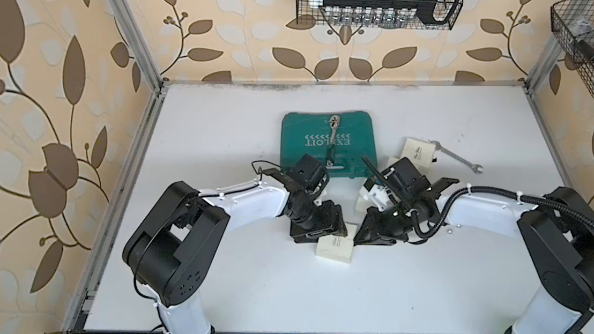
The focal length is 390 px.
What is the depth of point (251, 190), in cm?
60.5
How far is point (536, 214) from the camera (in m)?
0.499
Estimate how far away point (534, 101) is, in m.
1.245
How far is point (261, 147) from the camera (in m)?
1.071
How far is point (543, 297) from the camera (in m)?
0.544
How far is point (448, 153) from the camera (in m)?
1.061
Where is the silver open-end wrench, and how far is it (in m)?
(477, 168), 1.032 m
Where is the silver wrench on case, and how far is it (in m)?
(334, 121), 1.048 m
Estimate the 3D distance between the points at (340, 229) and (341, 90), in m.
0.529
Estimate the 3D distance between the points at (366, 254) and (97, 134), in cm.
70.8
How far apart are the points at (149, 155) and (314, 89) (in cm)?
50.8
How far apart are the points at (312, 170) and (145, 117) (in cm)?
70.1
